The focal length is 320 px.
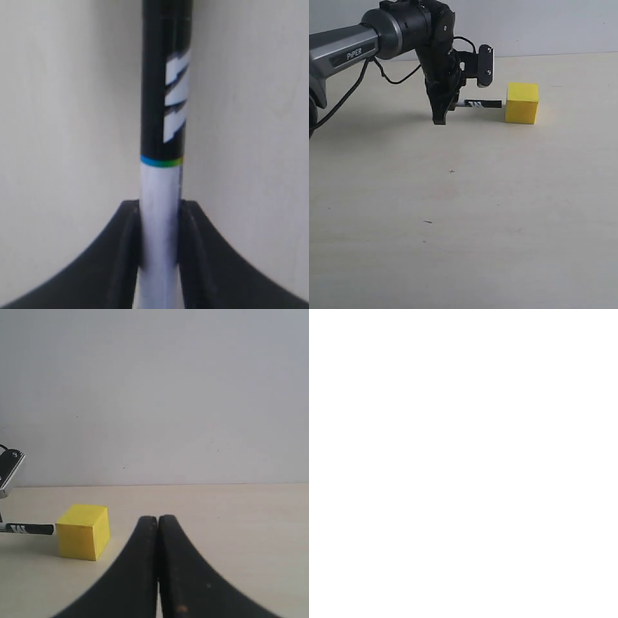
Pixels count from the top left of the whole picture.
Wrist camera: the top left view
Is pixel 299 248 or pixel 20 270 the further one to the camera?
pixel 20 270

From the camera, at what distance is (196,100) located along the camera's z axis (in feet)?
0.461

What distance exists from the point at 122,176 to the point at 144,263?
6.7 cm

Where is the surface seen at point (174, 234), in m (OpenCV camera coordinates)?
(0.007, 0.026, 0.105)

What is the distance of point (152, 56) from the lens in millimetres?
85

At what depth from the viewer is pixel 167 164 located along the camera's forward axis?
0.309 ft

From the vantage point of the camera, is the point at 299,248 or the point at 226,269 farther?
the point at 299,248

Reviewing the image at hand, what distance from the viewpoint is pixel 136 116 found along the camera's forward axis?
15.5 centimetres

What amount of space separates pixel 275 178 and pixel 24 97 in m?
0.138

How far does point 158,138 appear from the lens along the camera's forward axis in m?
0.091

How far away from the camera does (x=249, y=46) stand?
125mm

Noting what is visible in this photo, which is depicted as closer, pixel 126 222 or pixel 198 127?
pixel 126 222

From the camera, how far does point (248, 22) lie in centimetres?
12.3

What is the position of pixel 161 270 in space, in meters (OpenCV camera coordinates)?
(0.002, 0.038, 0.108)

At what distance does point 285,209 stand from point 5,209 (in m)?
0.172

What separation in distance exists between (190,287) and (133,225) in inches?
0.92

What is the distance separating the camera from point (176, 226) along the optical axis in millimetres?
105

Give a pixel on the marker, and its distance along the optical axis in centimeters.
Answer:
(162,186), 9.7 centimeters
